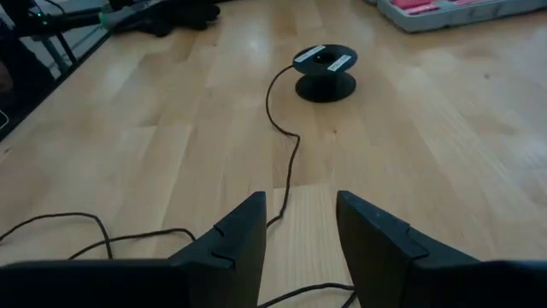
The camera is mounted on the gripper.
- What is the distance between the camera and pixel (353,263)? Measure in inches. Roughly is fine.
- Approx. 3 in
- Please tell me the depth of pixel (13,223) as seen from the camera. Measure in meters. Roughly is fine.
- Approx. 0.23 m
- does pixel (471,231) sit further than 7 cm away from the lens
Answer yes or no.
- Yes
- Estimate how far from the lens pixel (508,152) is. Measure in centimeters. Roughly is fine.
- Approx. 21 cm
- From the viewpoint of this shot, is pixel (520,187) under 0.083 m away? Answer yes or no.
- No
